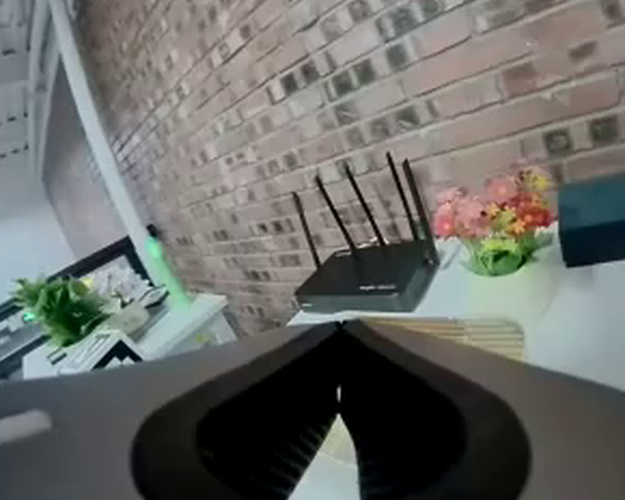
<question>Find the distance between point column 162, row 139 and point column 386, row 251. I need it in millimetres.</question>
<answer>1042</answer>
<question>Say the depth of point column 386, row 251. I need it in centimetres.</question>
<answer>63.8</answer>
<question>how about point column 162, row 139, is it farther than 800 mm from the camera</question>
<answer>Yes.</answer>
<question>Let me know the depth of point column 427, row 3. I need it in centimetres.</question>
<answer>42.8</answer>
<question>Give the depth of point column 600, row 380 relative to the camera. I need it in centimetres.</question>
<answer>24.9</answer>
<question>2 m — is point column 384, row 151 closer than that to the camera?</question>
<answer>Yes.</answer>
